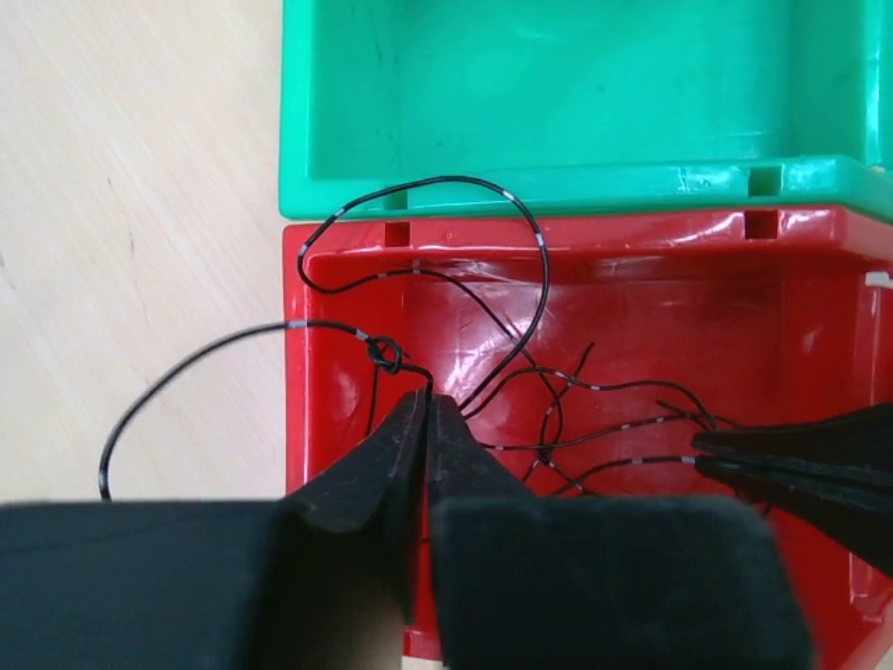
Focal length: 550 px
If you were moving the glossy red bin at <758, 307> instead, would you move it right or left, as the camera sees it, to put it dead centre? left
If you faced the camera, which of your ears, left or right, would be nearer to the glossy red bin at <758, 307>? left
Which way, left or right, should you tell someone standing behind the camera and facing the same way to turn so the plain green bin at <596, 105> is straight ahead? right
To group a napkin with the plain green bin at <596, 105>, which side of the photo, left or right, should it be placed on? right
